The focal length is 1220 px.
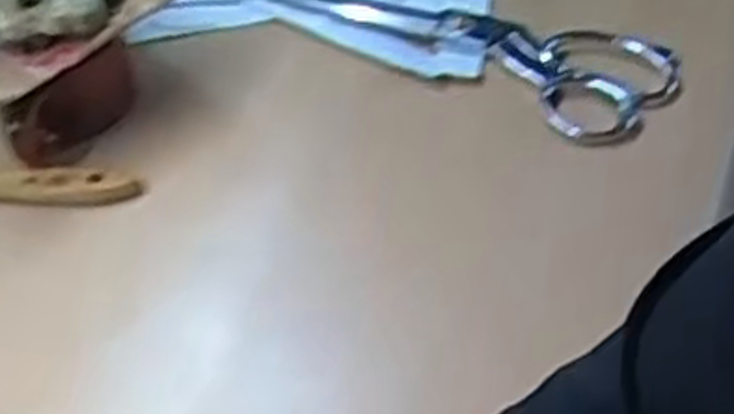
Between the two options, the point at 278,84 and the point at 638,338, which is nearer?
the point at 638,338

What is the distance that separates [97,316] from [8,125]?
110 millimetres

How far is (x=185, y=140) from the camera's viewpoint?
2.099ft

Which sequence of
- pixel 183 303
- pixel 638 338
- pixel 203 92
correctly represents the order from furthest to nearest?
pixel 203 92 → pixel 183 303 → pixel 638 338

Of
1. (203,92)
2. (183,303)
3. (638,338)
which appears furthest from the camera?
(203,92)

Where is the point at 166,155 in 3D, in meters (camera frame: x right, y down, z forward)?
(-0.104, -0.027, 0.632)

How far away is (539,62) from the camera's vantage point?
67.1cm

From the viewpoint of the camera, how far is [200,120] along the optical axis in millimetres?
651

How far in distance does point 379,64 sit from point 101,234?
17.9 centimetres

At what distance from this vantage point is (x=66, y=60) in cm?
60.0

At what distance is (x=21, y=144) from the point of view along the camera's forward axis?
62.5 centimetres

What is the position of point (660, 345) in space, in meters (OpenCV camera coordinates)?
(0.068, 0.032, 0.279)

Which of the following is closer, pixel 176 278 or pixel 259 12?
pixel 176 278

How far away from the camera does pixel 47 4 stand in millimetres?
593

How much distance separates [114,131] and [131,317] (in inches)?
4.41

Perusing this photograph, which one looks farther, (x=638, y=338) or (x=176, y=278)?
(x=176, y=278)

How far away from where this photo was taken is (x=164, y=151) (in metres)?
0.634

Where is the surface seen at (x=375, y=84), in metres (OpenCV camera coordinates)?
(0.005, -0.067, 0.665)

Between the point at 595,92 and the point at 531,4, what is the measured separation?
102 millimetres

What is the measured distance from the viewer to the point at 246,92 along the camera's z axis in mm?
666

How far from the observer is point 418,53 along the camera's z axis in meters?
0.679

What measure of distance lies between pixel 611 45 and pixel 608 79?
0.066 ft

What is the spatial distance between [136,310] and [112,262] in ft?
0.097
